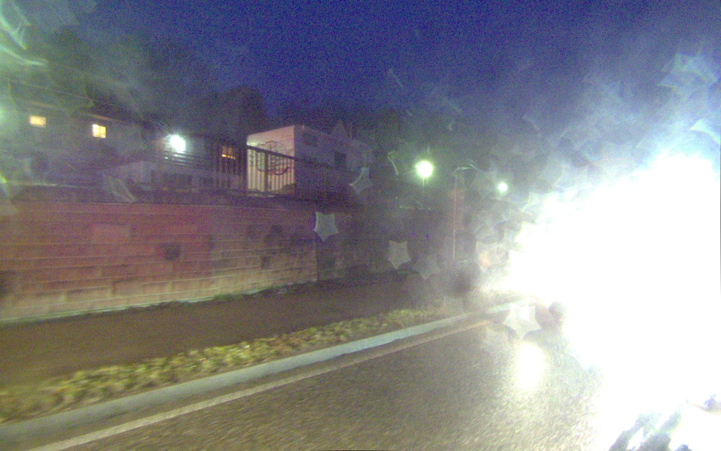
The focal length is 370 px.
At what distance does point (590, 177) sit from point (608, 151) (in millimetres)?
1699

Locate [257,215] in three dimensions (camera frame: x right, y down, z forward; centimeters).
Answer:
(-197, -12, 744)

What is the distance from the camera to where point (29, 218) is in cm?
498

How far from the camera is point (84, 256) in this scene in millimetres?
5343

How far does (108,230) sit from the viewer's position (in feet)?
18.1

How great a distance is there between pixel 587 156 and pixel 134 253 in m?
29.6

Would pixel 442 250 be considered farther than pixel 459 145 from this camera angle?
No

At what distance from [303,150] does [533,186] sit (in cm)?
5149

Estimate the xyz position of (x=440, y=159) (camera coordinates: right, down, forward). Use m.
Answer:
(14.78, -10.40, 65.25)

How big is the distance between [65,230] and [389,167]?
4740cm

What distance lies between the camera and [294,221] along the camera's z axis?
8.47 m

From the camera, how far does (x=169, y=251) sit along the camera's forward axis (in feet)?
19.7

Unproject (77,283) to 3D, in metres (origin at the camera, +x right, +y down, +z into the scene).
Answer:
(-3.93, 0.84, 5.27)

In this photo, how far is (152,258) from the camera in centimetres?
588

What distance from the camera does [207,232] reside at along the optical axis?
6427mm

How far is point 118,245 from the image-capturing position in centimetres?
560

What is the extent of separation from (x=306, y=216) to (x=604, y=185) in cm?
2127

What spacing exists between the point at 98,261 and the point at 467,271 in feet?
29.3

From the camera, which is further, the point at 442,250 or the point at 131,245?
the point at 442,250

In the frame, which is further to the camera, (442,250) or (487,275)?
(442,250)

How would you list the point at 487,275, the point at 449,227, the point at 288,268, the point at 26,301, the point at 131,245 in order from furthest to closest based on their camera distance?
the point at 449,227
the point at 487,275
the point at 288,268
the point at 131,245
the point at 26,301

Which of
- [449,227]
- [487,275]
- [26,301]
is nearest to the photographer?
[26,301]

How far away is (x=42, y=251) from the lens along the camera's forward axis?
505 centimetres
